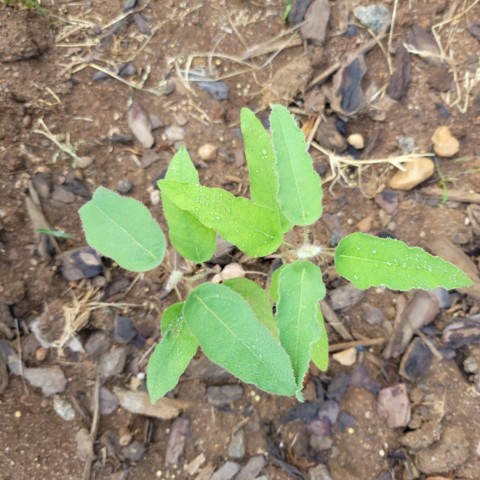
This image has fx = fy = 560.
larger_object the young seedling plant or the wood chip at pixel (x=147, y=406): young seedling plant
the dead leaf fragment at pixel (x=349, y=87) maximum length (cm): 4
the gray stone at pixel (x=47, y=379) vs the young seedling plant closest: young seedling plant
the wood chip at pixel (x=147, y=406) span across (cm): 1
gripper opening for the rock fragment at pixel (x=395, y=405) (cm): 2
